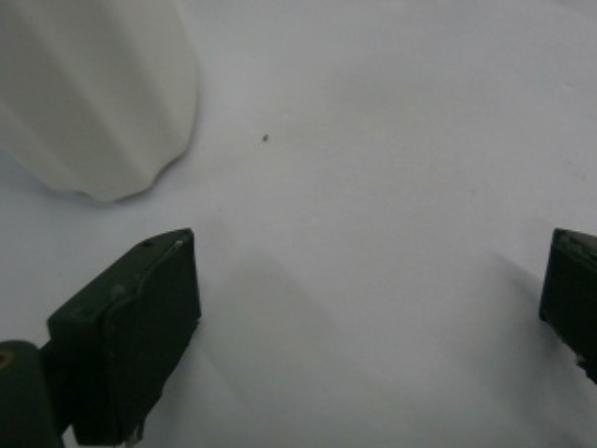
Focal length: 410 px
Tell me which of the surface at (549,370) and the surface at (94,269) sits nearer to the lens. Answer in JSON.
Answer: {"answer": "surface at (549,370)"}
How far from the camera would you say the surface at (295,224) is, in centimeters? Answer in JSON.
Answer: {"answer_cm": 11.5}
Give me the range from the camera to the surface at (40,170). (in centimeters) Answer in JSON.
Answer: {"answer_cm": 10.9}
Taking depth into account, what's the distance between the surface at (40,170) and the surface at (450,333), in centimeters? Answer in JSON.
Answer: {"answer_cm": 11.2}
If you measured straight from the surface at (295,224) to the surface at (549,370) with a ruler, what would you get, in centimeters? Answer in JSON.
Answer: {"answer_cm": 7.4}
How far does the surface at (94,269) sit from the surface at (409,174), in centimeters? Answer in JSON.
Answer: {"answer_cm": 9.2}
